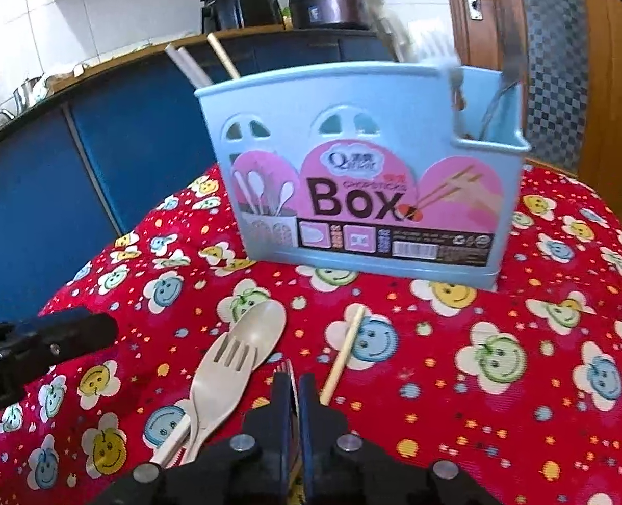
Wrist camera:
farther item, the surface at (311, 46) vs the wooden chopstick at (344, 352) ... The surface at (311, 46).
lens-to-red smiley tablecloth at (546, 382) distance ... 5 inches.
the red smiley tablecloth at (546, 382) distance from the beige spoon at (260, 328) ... 6 inches.
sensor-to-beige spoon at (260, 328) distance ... 7 inches.
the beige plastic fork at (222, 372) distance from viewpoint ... 6 inches.
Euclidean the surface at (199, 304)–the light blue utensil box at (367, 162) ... 5 inches.
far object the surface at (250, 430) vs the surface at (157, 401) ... The surface at (157, 401).
